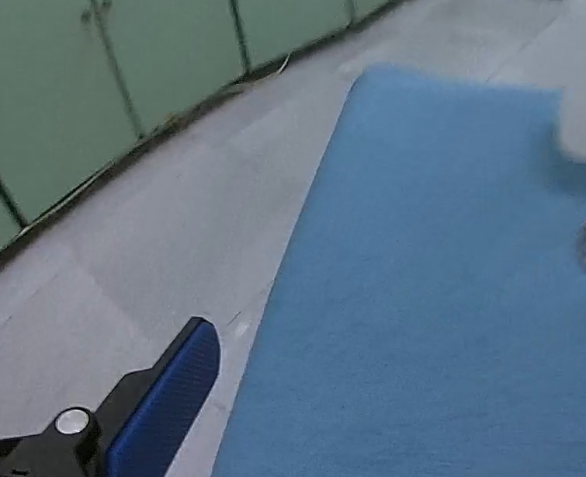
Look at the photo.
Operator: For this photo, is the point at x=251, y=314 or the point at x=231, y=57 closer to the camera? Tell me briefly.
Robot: That's the point at x=251, y=314.
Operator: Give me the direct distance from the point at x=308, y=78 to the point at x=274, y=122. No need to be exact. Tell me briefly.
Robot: Approximately 0.3 meters.
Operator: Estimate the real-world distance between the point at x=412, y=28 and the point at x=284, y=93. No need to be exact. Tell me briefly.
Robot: Around 0.6 meters, point to point.
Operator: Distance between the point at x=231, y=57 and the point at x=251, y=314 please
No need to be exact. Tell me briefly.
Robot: Estimated: 0.9 meters.
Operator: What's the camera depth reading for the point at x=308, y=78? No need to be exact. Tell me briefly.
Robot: Close to 1.5 meters.
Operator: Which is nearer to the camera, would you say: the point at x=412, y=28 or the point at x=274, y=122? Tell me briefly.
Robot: The point at x=274, y=122, by the look of it.
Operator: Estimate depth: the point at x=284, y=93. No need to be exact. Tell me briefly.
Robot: That's 1.5 meters.
